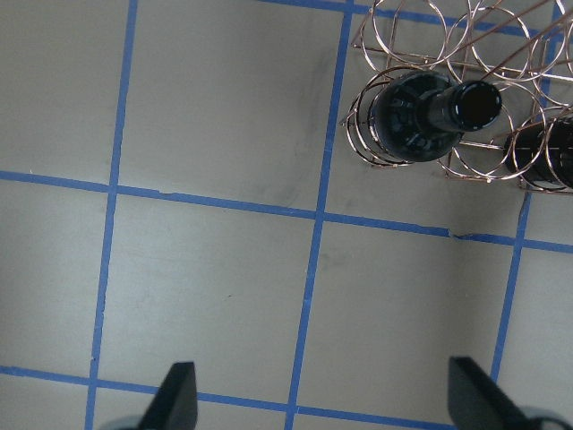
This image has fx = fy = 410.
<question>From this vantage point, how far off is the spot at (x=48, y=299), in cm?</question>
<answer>Approx. 49.8 centimetres</answer>
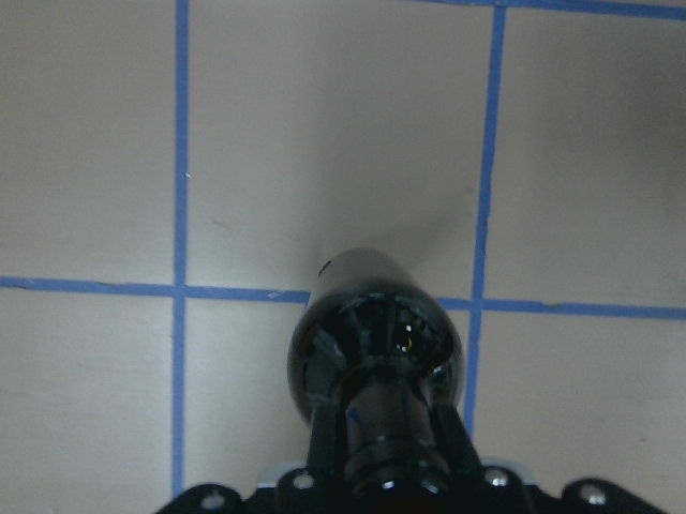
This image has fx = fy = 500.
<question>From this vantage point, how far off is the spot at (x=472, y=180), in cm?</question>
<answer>Approx. 39.8 centimetres</answer>
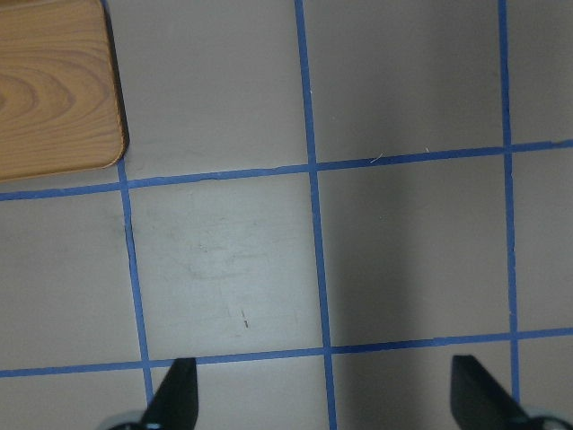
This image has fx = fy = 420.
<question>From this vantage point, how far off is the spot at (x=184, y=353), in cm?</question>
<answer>Approx. 55.2 centimetres</answer>
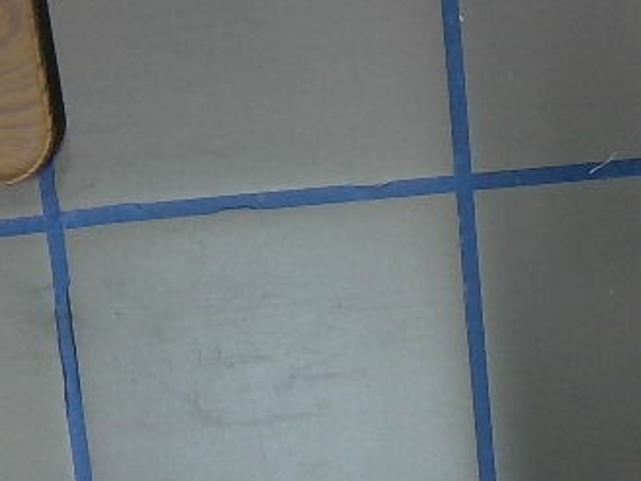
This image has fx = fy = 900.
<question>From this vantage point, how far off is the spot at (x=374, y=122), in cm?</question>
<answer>Approx. 52.4 centimetres</answer>
